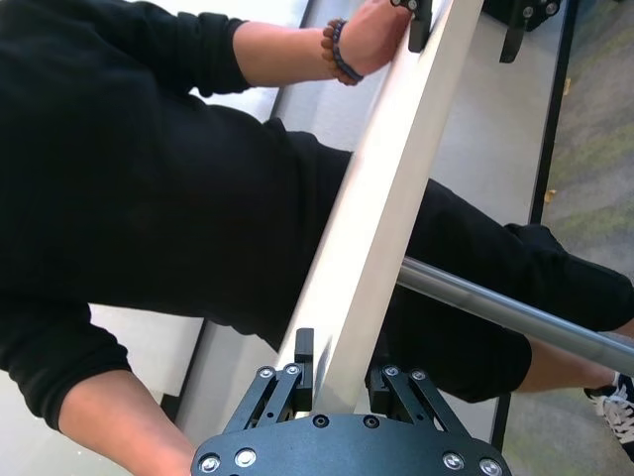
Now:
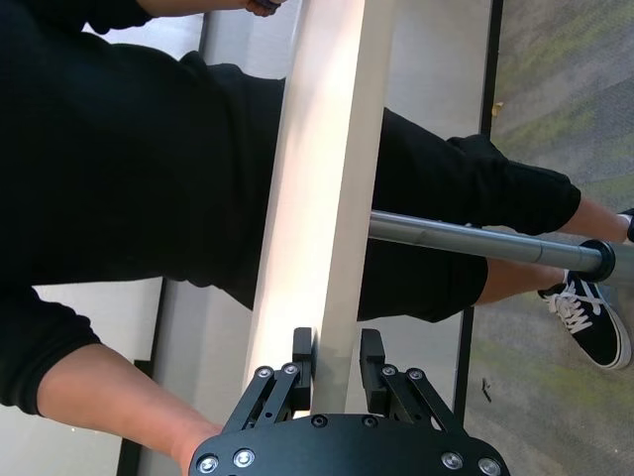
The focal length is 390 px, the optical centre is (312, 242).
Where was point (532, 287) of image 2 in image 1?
[578, 383]
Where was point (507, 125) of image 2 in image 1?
[560, 212]
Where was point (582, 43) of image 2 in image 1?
out of view
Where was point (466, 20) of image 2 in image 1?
[524, 109]
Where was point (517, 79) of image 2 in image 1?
[572, 170]
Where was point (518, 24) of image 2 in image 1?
[576, 119]
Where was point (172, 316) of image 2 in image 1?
[206, 356]
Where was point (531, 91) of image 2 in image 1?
[586, 184]
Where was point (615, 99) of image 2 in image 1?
out of view
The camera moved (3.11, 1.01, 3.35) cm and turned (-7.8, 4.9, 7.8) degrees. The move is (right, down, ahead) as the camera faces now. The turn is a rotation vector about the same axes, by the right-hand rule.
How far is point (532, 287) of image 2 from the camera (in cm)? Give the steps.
Match in image 1: (578, 383)
Lens distortion: small
Without the rotation = (578, 383) rotated by (7.8, -4.9, -7.8) degrees = (536, 288)
Shift in x = 536 - 532 = 4 px, too small to triangulate
Depth by eye ≈ 83.9 cm
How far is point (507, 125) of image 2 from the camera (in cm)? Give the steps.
Match in image 1: (560, 212)
Lens distortion: small
Without the rotation = (560, 212) rotated by (7.8, -4.9, -7.8) degrees = (511, 130)
Shift in y = 130 - 125 = 5 px, too small to triangulate
Depth by eye ≈ 126.0 cm
